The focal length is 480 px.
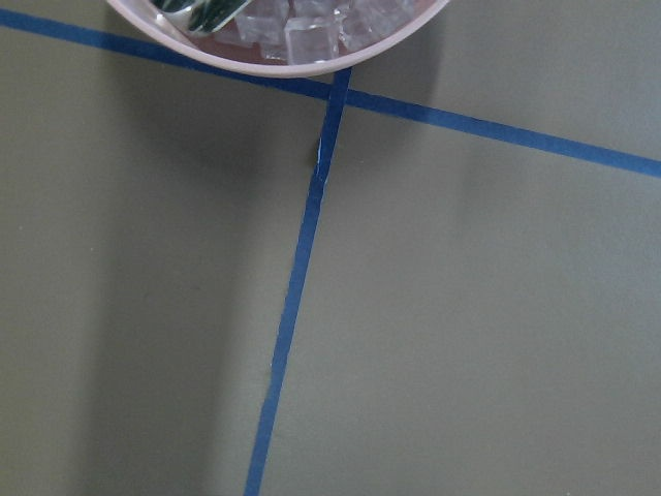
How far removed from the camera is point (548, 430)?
32.8 cm

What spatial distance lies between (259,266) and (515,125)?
18.7 cm

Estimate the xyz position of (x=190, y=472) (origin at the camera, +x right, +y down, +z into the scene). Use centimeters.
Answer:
(-9.6, 15.4, 32.4)

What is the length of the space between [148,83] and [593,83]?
28.0 centimetres

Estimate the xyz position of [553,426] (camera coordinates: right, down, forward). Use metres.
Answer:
(0.152, 0.123, 0.327)

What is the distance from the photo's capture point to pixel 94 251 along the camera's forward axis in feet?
1.006

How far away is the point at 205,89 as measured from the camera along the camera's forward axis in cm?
29.7

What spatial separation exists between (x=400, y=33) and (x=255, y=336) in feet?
0.667

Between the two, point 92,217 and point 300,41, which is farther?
point 92,217

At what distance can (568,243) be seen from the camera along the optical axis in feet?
1.030

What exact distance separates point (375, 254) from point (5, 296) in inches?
9.49

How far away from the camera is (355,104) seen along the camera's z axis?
300mm

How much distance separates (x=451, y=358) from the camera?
0.320 m

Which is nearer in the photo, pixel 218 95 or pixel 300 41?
pixel 300 41

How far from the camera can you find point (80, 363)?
31.4cm

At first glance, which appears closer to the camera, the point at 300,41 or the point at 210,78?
the point at 300,41

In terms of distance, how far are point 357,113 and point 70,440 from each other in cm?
28.8

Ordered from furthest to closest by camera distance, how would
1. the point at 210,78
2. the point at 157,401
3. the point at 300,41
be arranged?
the point at 157,401
the point at 210,78
the point at 300,41

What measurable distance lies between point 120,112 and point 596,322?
0.339 metres

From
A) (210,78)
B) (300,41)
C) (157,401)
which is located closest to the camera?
(300,41)

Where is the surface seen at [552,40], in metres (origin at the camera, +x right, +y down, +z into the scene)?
(0.139, -0.129, 0.300)

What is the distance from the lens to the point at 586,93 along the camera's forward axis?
0.997 ft

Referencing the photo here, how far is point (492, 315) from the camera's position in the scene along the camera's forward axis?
318 millimetres
